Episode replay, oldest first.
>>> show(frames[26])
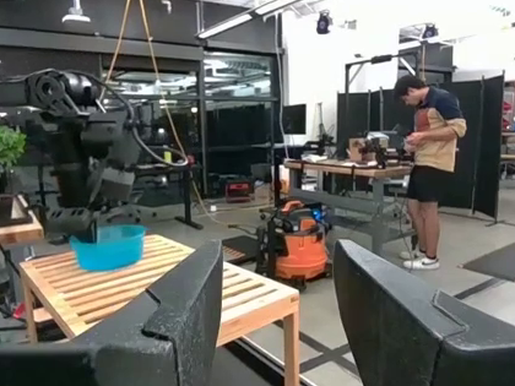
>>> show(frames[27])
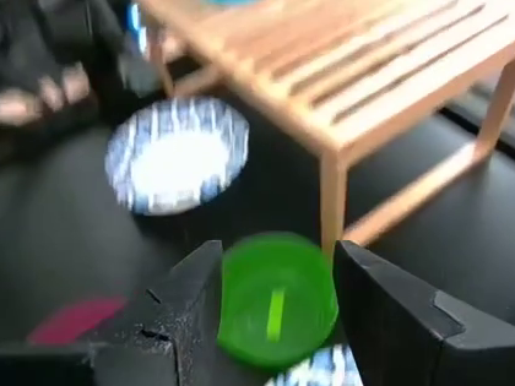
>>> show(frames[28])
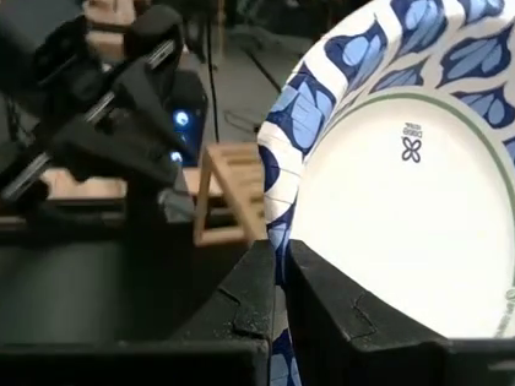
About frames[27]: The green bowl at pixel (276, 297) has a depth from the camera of 0.39 metres.
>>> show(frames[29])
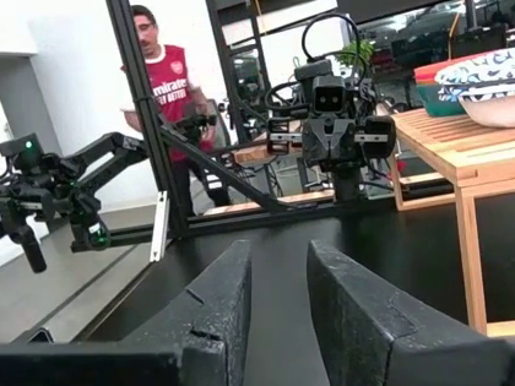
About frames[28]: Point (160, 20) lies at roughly 0.30 metres from the camera.
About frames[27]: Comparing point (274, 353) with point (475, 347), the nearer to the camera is point (475, 347).
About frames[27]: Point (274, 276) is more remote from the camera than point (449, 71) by 0.08 metres.
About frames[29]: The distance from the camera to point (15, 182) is 0.78 metres.
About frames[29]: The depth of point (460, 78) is 0.42 metres.
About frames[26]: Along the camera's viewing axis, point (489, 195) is 4.60 metres out.
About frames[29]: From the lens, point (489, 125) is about 0.42 metres away.
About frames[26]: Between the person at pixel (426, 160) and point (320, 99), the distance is 2.69 metres.
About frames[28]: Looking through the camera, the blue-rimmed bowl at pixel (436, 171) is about 0.15 metres away.
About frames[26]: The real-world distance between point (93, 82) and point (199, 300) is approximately 0.57 metres.
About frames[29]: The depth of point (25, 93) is 4.40 metres.
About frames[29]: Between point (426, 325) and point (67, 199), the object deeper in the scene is point (67, 199).
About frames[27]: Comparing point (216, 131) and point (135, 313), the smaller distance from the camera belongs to point (135, 313).
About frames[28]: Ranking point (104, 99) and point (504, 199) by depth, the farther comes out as point (104, 99).
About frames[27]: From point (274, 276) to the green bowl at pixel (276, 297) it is 0.02 metres.
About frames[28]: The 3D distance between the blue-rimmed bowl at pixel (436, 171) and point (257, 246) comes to 0.09 metres.
